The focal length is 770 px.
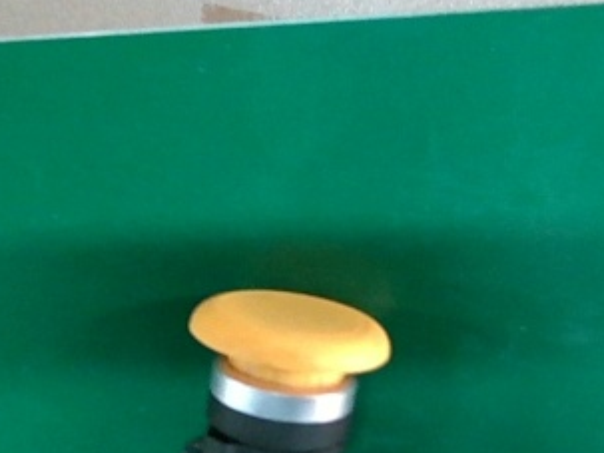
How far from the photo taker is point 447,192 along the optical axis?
0.516 ft

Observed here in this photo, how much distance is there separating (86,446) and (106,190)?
5.7 centimetres

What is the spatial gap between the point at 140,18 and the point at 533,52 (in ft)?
0.41

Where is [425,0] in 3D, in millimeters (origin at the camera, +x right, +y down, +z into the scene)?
(35, -63, 223)

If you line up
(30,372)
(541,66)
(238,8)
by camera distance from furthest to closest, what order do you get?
(238,8) → (30,372) → (541,66)

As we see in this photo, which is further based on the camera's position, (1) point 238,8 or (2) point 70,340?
(1) point 238,8

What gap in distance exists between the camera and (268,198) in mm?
163

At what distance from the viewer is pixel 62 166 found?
168 millimetres

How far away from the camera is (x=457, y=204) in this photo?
157mm

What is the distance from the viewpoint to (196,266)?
16.6 centimetres

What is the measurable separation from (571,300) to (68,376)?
0.11 metres

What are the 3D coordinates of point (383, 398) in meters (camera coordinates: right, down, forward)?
(0.018, 0.037, 0.164)

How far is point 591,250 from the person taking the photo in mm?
154

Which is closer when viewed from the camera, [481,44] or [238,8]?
[481,44]

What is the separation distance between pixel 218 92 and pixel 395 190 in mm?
41

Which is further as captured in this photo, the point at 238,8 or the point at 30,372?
the point at 238,8

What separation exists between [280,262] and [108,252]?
1.42 inches

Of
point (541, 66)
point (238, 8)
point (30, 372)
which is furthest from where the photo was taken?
point (238, 8)

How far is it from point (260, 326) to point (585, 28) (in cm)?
8.6

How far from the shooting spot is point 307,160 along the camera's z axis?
0.16 meters

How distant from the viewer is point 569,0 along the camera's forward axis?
8.57 inches

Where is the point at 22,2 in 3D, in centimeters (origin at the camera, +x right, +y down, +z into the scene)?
(-7.9, -6.3, 24.0)

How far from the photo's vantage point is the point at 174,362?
169mm
